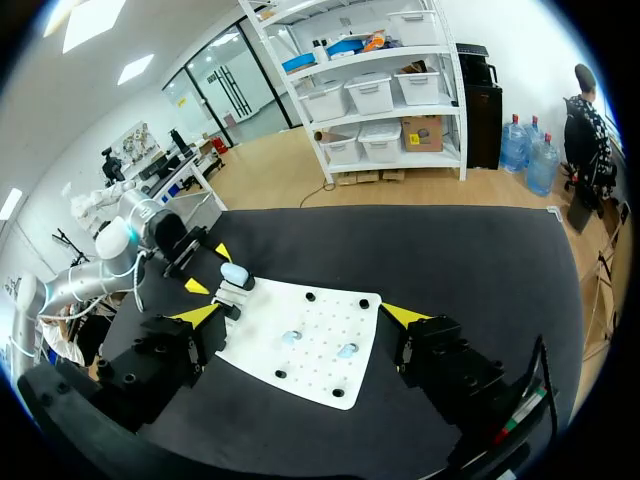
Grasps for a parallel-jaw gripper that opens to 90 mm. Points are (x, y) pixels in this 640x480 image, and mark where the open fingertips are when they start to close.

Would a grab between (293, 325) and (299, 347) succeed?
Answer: Yes

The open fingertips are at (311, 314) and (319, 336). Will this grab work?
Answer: No

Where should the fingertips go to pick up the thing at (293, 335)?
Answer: [[290, 327], [295, 347]]

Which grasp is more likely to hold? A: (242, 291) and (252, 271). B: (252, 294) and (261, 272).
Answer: A

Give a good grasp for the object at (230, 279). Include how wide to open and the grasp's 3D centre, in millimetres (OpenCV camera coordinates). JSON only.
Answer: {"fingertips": [[232, 294], [246, 266]], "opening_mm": 58, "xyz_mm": [-117, 81, 346]}

